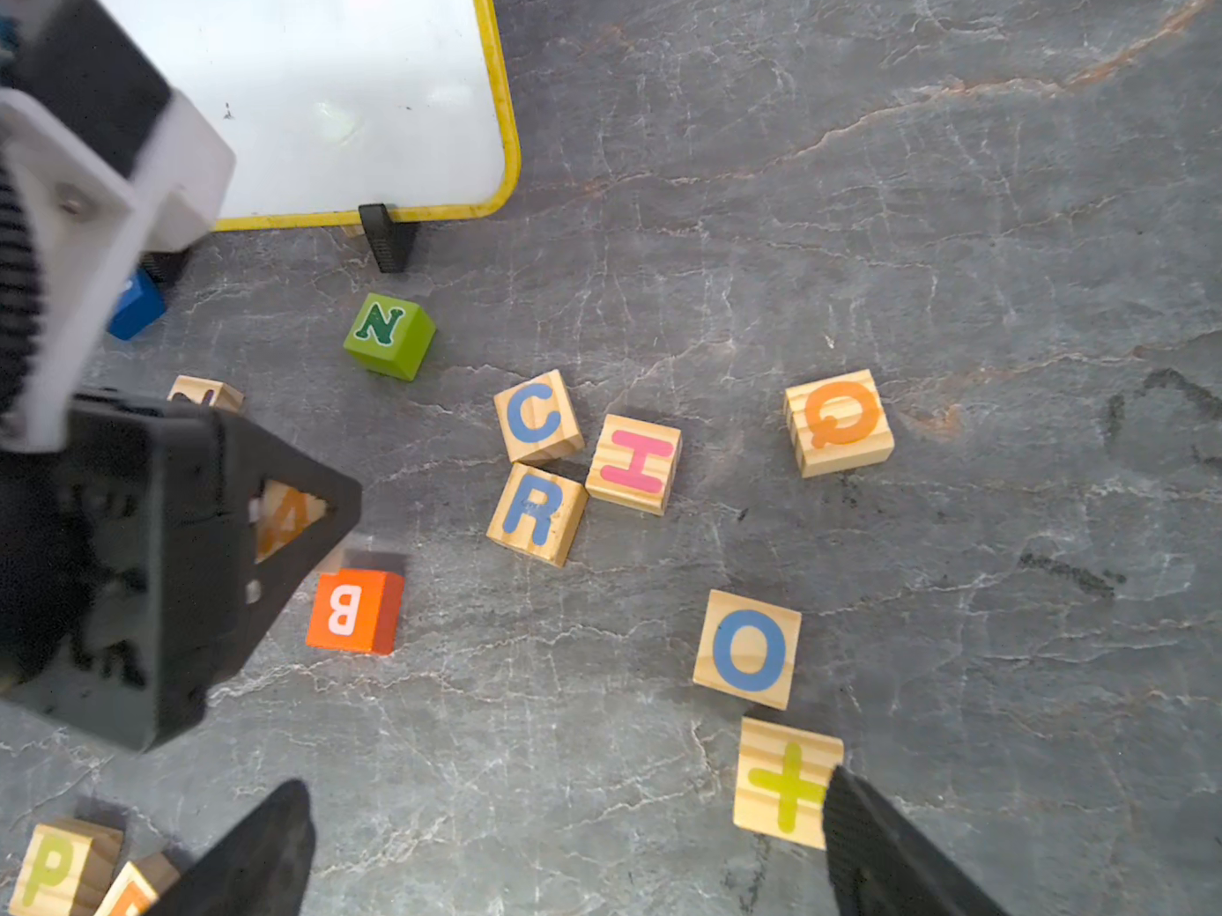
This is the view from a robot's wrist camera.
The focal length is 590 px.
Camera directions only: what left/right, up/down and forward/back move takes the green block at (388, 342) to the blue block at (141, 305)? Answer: left 6.0 inches, then up 1.3 inches, then forward 2.4 inches
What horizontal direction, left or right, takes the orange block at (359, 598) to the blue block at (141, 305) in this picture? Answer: left
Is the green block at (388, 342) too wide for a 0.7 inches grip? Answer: yep
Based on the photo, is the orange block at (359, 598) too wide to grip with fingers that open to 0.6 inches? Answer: yep
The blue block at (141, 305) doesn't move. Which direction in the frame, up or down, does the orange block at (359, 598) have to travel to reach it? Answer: up
